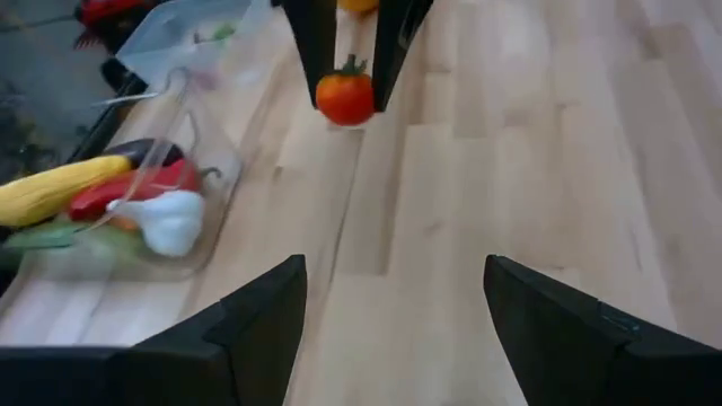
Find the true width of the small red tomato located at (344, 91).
3.0 centimeters
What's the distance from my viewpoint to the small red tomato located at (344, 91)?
18.1 centimeters
